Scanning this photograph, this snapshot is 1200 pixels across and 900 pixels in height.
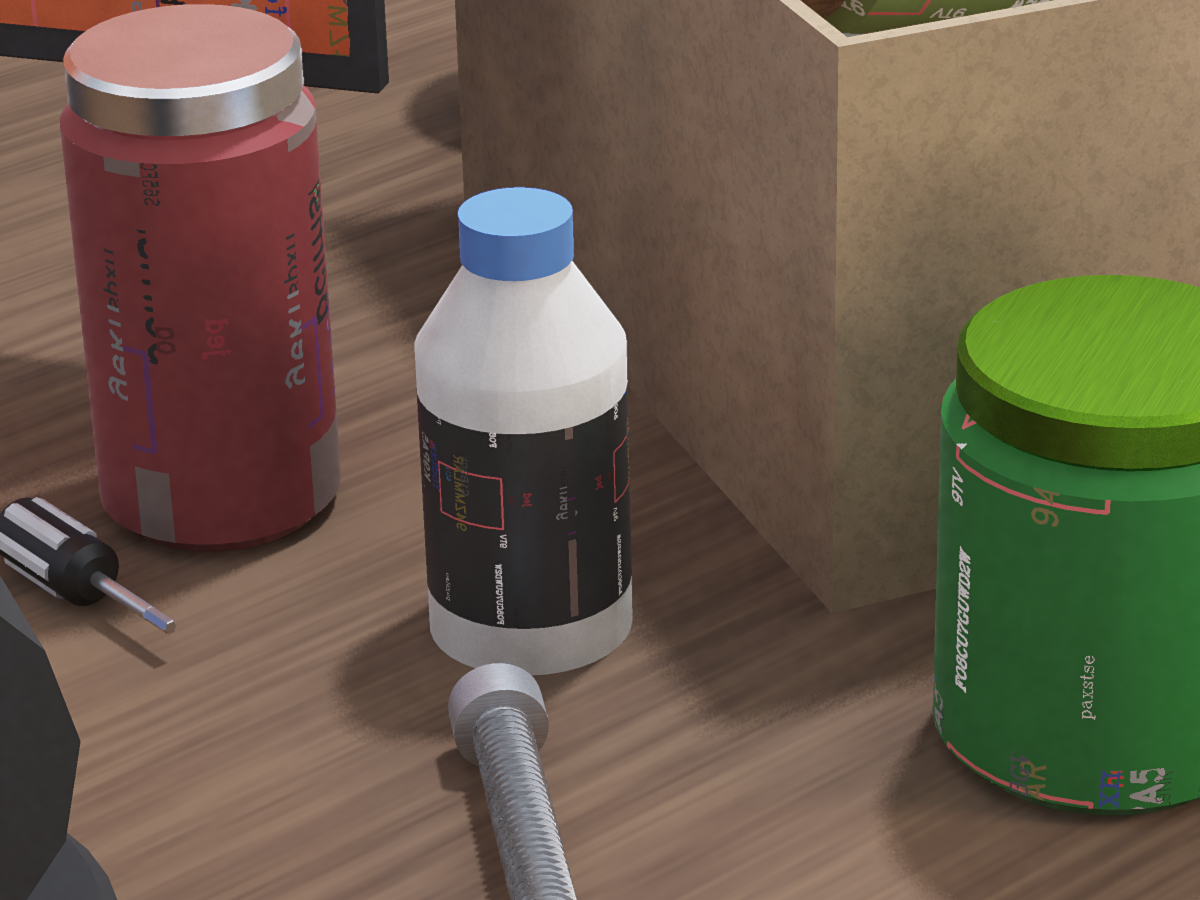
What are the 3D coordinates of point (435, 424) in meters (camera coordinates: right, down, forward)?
(-0.044, -0.007, 0.907)

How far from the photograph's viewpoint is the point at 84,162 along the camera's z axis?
0.940 m

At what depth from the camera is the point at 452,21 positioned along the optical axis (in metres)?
1.351

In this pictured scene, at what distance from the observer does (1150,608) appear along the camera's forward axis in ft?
2.727

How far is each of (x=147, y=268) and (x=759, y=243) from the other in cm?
17.0

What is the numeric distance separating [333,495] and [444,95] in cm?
31.6

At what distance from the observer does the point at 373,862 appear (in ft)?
2.813

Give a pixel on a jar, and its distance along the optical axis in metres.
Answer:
[201,275], 0.944 metres

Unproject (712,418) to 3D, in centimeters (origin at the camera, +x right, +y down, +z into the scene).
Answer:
(3.3, -0.9, 101.3)

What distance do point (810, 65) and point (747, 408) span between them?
0.421 ft

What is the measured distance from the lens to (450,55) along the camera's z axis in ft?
4.333

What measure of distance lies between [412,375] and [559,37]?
0.383ft

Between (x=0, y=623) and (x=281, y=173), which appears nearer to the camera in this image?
(x=0, y=623)

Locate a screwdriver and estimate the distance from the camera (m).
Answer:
(66, 558), 0.958 m

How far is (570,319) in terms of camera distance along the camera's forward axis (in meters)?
0.895

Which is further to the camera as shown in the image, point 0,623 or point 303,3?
point 303,3

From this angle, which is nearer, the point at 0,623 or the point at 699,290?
the point at 0,623

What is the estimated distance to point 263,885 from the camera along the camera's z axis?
85.0 cm

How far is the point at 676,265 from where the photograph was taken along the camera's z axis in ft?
3.333
